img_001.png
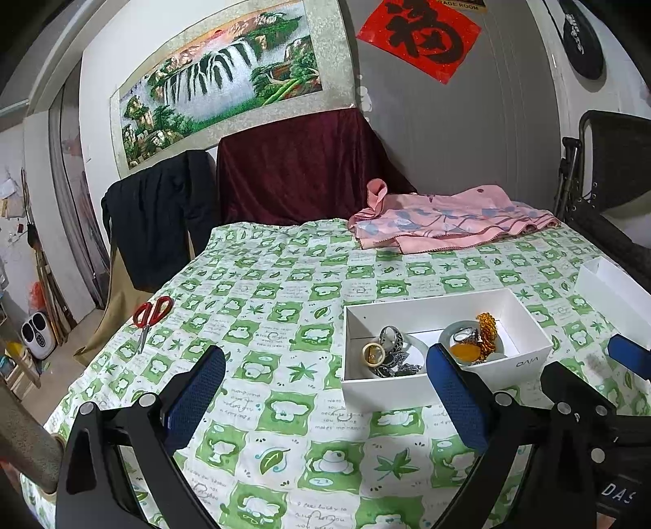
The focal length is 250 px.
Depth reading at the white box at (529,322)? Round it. 0.18 meters
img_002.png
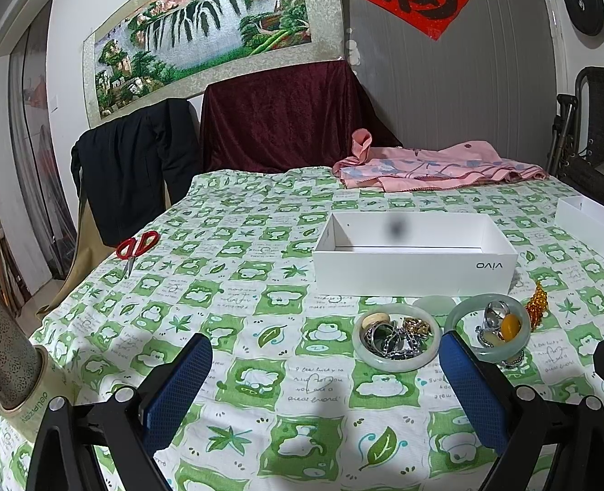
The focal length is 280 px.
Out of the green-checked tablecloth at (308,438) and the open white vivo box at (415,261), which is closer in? The green-checked tablecloth
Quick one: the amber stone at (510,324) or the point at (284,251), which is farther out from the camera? The point at (284,251)
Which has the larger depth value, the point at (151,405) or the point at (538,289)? The point at (538,289)
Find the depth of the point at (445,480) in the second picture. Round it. 0.09 meters
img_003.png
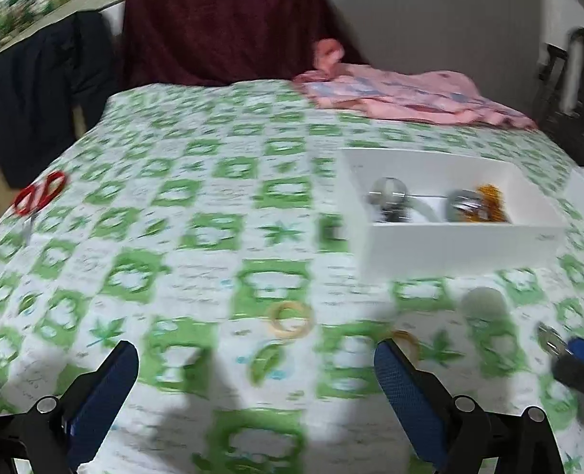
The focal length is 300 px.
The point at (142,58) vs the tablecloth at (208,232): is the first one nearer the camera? Nope
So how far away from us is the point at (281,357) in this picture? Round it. 0.14 meters
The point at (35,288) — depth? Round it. 0.16 meters
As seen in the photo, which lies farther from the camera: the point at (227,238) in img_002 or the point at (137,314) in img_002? The point at (227,238) in img_002
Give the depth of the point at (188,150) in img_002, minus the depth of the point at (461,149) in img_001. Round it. 0.19 meters
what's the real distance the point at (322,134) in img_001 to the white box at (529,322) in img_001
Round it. 0.57 meters
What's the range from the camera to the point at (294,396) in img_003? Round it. 0.12 meters
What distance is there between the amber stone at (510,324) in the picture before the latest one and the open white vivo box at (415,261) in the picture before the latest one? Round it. 0.10 meters
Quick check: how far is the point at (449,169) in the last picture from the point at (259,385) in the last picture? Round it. 0.23 meters
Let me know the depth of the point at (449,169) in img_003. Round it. 0.23 meters
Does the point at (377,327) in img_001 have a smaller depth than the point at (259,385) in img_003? Nope
